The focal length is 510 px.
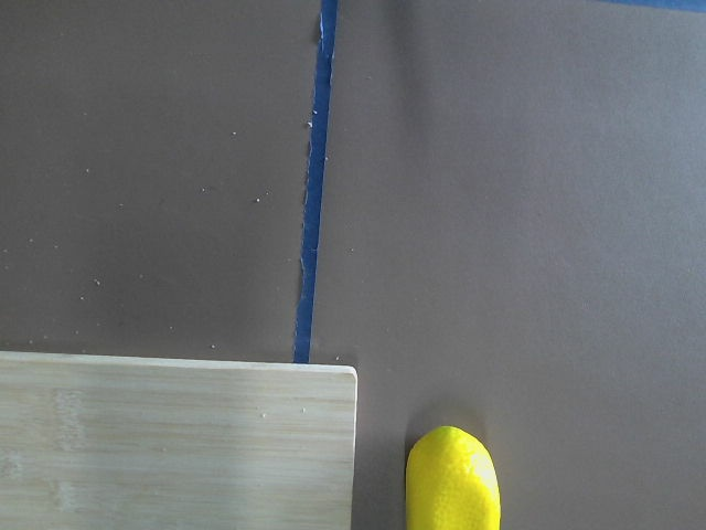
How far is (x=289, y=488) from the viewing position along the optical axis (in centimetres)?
31.2

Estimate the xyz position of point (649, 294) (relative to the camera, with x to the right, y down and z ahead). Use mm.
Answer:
(189, 20, 325)

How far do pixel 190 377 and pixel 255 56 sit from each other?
19.8 centimetres

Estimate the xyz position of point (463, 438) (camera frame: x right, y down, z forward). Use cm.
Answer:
(6.5, 10.4, 30.1)

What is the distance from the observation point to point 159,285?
0.32 meters

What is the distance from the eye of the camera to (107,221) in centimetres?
31.4

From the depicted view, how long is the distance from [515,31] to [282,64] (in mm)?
145

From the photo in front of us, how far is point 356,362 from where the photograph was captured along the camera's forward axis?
1.055 feet

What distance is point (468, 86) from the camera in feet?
1.03

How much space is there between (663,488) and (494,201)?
21.9 cm

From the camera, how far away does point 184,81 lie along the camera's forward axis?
310mm

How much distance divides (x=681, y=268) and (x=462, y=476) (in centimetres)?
19.2

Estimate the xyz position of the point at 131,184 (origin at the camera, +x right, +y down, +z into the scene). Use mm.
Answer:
(-136, -48, 313)

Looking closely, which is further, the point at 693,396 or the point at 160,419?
the point at 693,396

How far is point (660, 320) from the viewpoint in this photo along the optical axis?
326 mm

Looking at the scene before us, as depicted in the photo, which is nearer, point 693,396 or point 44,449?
point 44,449

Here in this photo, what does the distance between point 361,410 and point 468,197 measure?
5.91 inches

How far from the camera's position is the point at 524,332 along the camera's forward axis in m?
0.32

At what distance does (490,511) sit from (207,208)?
0.24 metres

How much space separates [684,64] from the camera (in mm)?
317
